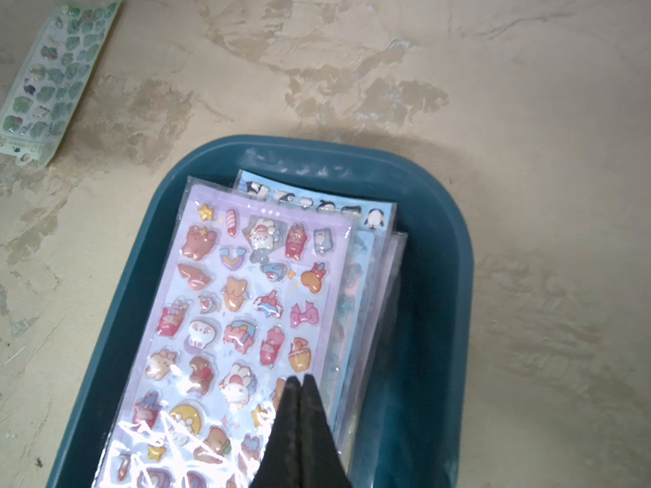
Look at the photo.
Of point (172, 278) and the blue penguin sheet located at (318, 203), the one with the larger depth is the blue penguin sheet located at (318, 203).
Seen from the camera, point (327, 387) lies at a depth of 14cm.
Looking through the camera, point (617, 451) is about 16cm away.
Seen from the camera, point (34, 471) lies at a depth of 18cm.
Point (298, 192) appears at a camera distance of 17cm.
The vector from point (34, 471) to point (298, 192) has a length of 27cm.
